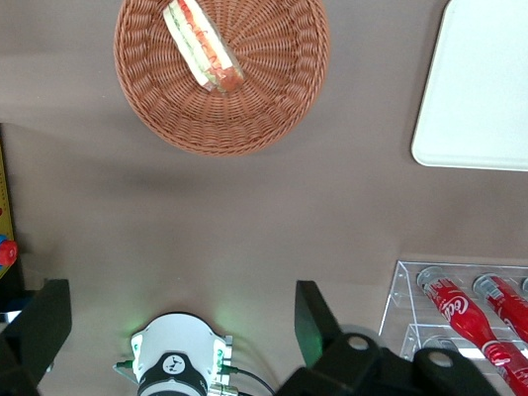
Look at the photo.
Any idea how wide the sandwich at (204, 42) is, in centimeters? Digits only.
5.4
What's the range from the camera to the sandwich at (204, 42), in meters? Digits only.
0.470
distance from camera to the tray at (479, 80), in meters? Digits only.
0.582
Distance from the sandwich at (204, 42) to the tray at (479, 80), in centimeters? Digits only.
43.2
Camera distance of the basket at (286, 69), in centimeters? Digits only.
56.9
